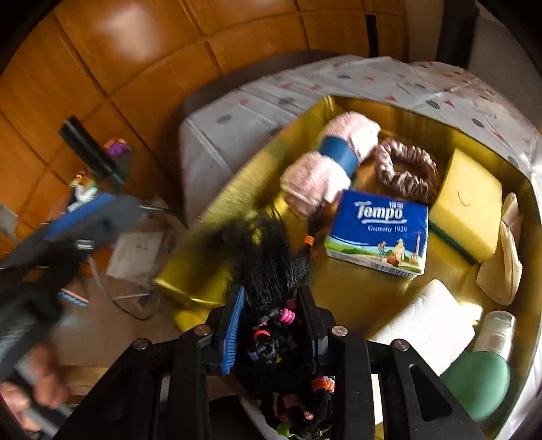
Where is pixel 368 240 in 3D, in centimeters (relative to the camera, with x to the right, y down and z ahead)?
(6.5, 0.3, 12.8)

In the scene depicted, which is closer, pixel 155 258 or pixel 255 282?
pixel 255 282

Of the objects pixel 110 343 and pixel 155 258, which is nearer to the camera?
pixel 155 258

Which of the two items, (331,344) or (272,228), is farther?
(272,228)

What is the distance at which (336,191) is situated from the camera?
158 mm

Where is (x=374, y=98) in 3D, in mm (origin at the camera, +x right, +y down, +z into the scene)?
(175, -231, 260)

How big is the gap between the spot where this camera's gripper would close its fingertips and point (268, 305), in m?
0.022

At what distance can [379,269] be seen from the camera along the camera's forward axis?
14.3 centimetres

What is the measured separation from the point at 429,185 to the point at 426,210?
4.0 centimetres

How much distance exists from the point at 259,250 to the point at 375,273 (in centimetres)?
9.1

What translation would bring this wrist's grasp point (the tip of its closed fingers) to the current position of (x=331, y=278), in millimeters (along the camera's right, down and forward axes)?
(46, -5, 24)

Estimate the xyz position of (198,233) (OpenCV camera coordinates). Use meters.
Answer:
(-0.053, -0.002, 0.150)

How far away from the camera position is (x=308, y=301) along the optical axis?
9.8 cm

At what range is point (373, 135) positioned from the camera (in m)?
0.169

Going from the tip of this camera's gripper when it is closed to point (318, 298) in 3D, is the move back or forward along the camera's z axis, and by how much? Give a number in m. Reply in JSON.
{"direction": "forward", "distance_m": 0.019}

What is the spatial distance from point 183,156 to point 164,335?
2.358ft

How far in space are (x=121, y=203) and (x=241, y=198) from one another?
102 millimetres

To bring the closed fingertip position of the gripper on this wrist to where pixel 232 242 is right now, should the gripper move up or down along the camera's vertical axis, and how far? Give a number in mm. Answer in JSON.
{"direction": "up", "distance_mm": 33}

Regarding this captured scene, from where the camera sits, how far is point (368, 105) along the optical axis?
18.3cm

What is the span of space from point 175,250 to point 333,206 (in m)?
0.125

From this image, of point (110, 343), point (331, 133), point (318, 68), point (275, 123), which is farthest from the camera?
point (110, 343)

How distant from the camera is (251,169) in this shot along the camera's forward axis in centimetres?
16.8

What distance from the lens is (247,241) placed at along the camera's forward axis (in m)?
0.124

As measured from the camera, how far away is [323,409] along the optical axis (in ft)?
0.228

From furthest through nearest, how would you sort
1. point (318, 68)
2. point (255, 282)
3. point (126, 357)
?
1. point (318, 68)
2. point (255, 282)
3. point (126, 357)

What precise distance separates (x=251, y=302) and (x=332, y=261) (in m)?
0.079

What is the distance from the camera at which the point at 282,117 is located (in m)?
0.283
